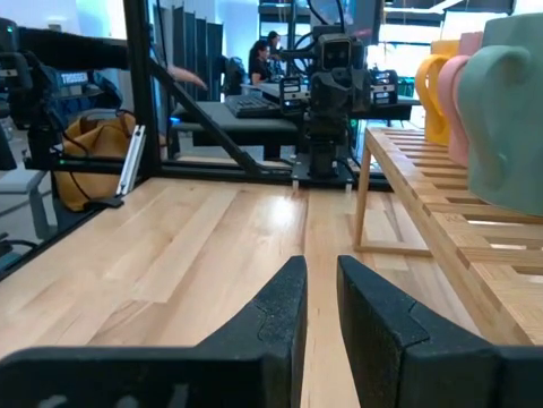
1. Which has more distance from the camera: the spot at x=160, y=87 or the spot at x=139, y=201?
spot at x=160, y=87
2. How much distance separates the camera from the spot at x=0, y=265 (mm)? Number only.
452
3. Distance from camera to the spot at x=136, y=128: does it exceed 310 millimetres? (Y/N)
Y.
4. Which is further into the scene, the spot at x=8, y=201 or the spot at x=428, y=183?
spot at x=8, y=201
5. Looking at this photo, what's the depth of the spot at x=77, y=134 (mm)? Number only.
1301
